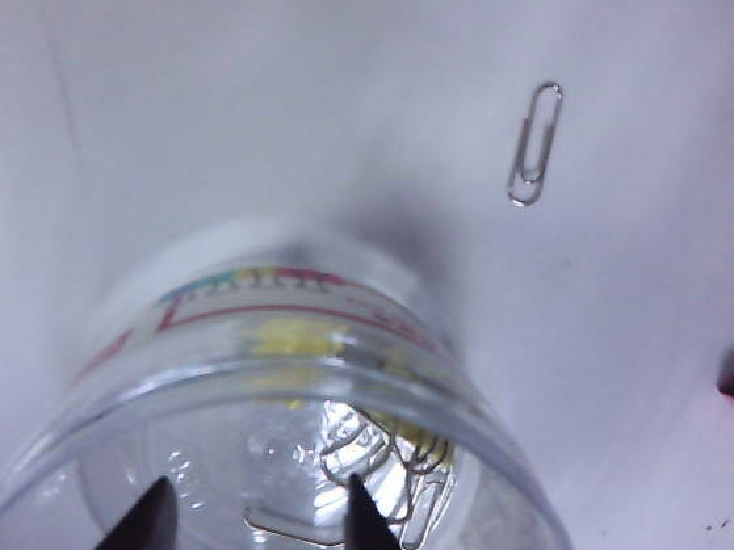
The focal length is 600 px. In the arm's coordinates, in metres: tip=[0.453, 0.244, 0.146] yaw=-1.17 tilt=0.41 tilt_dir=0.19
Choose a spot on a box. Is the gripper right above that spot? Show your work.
Box: pixel (289, 378)
Going straight down, the gripper lands at: (269, 375)
Offset right in the image ≈ 0.005 m
Offset up in the image ≈ -0.001 m
Image right, in the arm's axes = (cos(yaw), sin(yaw)) = (cos(-1.17), sin(-1.17)) = (0.390, -0.921)
Image up, in the arm's axes = (-sin(yaw), cos(yaw)) = (0.921, 0.390)
Move = offset right × image right + offset up × image up = 0.005 × (0.390, -0.921) + (-0.001) × (0.921, 0.390) = (0.001, -0.005) m
Target = tip + move = (0.453, 0.244) + (0.001, -0.005) = (0.454, 0.239) m
Distance to move = √(0.001² + (-0.005)²) = 0.005 m
Lined up (within 0.02 m)? 0.005 < 0.02, so yes
